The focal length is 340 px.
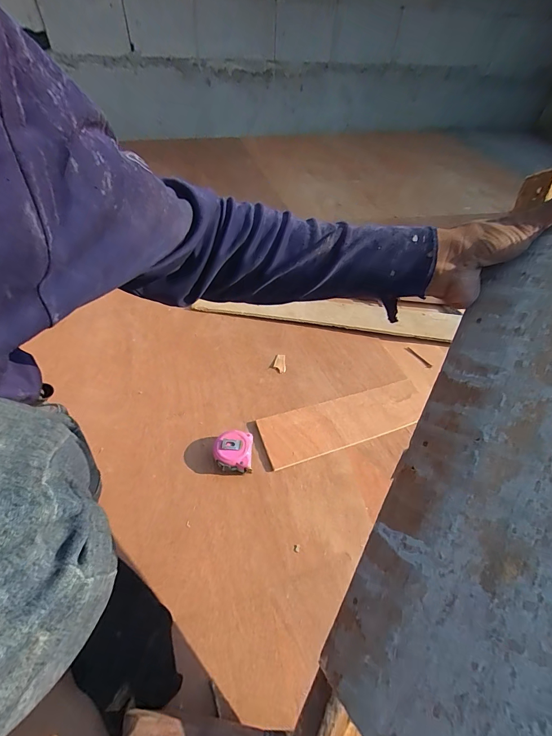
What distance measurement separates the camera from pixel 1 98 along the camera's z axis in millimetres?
134

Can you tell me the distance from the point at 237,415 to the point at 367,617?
0.401m

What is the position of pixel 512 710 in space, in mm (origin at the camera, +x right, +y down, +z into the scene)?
(149, 216, 215)

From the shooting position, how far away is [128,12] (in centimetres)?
119.7

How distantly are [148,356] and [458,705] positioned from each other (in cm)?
69.4

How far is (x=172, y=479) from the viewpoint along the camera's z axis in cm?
56.5

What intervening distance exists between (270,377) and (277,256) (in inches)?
16.79

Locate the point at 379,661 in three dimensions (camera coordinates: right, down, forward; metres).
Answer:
(0.086, 0.243, 0.285)

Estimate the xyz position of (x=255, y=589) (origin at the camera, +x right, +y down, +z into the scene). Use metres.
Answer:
(-0.029, 0.305, 0.474)

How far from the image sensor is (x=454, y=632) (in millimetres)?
253

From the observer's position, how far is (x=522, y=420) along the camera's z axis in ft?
0.873

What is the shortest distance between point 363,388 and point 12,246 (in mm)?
640

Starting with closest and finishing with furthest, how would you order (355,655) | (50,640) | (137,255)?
(50,640)
(137,255)
(355,655)

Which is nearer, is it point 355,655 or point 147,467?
point 355,655

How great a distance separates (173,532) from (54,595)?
1.338 ft

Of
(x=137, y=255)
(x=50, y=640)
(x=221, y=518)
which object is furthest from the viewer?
(x=221, y=518)

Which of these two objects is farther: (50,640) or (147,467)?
(147,467)

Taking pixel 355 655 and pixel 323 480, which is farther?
pixel 323 480

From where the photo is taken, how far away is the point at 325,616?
1.508ft

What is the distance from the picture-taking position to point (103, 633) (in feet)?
1.341

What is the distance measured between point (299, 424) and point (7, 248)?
0.541m

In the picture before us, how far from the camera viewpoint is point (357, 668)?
0.970ft

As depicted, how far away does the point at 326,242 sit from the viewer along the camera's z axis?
307 millimetres
